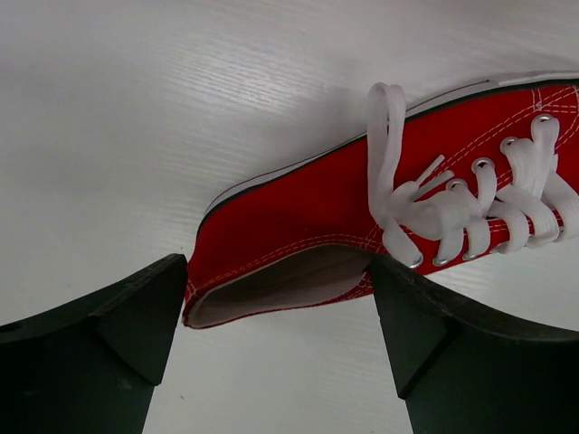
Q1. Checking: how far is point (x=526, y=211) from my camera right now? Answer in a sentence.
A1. The range from the camera to point (x=526, y=211) is 15.1 cm.

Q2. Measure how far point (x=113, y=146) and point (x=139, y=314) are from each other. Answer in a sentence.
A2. Taking depth into account, point (x=113, y=146) and point (x=139, y=314) are 13.4 cm apart.

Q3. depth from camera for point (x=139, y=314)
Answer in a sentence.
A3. From where the picture was taken, point (x=139, y=314) is about 10.6 cm away.

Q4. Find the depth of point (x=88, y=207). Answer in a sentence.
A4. The range from the camera to point (x=88, y=207) is 21.4 cm.

